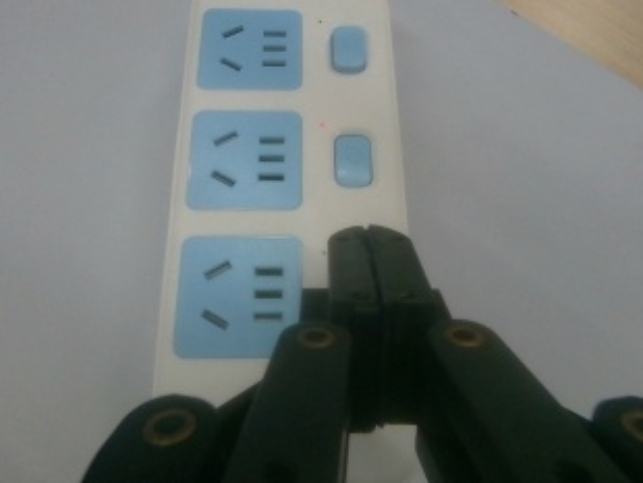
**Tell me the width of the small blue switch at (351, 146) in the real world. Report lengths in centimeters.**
1.1 centimeters

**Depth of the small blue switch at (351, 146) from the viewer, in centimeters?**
14.4 centimeters

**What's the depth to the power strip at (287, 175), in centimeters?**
13.9 centimeters

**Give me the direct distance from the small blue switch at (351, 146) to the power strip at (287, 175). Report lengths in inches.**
0.9 inches

